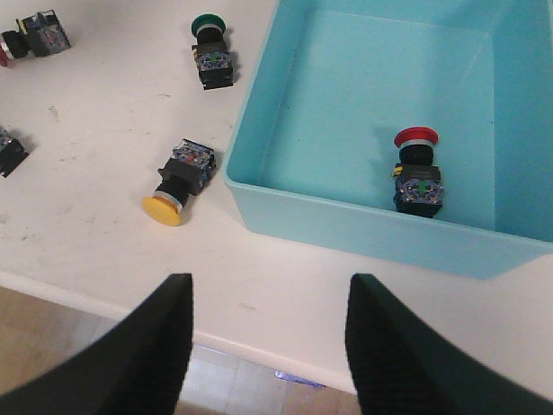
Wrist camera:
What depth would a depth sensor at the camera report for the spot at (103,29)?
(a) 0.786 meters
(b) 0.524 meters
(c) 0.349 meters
(b)
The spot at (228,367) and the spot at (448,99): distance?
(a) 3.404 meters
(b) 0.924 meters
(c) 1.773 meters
(b)
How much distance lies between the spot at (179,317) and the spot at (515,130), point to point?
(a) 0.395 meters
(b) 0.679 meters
(a)
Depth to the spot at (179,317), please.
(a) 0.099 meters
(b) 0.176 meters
(a)
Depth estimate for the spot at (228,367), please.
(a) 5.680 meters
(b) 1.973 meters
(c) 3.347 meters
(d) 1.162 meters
(d)
